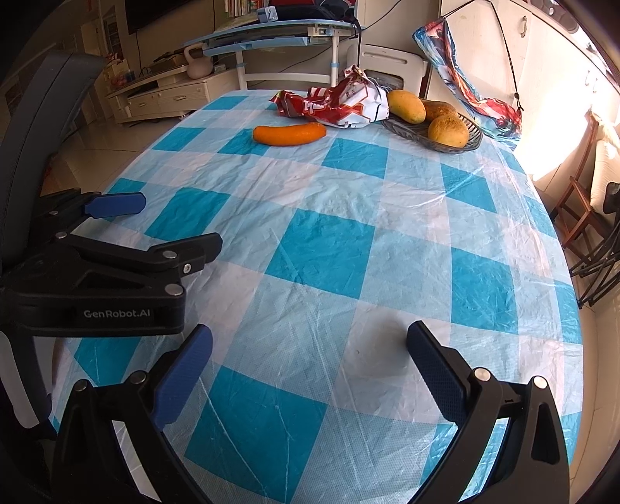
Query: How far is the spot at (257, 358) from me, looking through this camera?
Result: The camera is 10.6 cm from the spot at (257, 358).
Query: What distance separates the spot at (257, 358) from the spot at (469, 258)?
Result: Estimated: 14.5 cm.
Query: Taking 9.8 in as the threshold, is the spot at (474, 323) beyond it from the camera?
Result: no
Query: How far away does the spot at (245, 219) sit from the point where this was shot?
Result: Looks like 15.8 cm.
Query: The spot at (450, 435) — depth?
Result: That's 7.7 cm.
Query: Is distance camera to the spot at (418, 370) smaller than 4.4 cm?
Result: no
